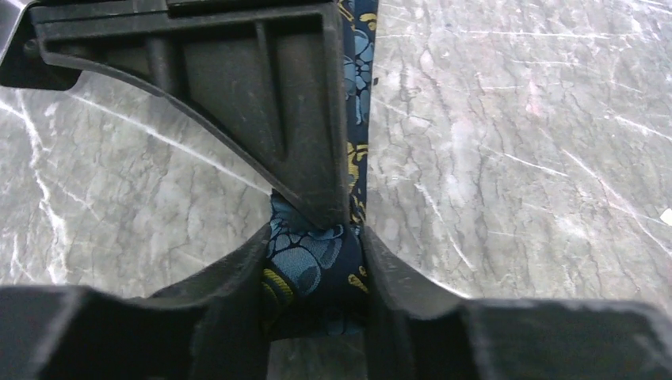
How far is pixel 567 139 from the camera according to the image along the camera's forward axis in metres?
0.177

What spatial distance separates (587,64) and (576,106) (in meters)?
0.034

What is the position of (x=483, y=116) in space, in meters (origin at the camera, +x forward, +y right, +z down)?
(0.182, 0.079, -0.040)

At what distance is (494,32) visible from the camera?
20.7 centimetres

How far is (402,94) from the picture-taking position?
0.187 meters

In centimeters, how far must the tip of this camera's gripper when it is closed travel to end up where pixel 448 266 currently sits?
5.8

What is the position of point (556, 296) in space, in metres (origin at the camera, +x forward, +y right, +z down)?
(0.146, 0.095, 0.045)

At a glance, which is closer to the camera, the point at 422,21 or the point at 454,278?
the point at 454,278

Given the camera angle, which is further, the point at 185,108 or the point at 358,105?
the point at 358,105

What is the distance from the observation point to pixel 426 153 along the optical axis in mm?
172

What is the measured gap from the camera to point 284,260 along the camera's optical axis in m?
0.126

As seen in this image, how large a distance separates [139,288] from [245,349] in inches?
3.36

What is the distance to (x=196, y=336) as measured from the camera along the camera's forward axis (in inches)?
2.15

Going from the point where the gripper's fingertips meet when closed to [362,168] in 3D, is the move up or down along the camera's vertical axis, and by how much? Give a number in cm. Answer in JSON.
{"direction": "up", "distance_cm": 2.9}

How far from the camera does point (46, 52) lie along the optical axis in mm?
112

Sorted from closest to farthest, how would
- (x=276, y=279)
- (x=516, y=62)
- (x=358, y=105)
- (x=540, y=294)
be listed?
(x=276, y=279) < (x=540, y=294) < (x=358, y=105) < (x=516, y=62)

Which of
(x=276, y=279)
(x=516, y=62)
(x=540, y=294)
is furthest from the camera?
(x=516, y=62)

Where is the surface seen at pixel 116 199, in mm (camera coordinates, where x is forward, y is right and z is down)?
(160, -103, 3)

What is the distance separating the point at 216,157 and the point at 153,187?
33 millimetres

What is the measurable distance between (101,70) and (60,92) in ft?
0.322

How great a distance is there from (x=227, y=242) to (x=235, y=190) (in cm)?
2.5

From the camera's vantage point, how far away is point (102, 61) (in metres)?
0.117

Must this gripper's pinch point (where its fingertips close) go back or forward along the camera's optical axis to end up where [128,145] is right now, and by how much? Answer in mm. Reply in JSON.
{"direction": "forward", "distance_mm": 22}

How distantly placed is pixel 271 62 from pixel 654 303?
0.185 metres

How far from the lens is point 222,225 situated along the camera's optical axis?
0.156 m

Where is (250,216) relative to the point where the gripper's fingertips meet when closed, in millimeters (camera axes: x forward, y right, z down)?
(8, -33, -6)

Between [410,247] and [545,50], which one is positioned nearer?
[410,247]
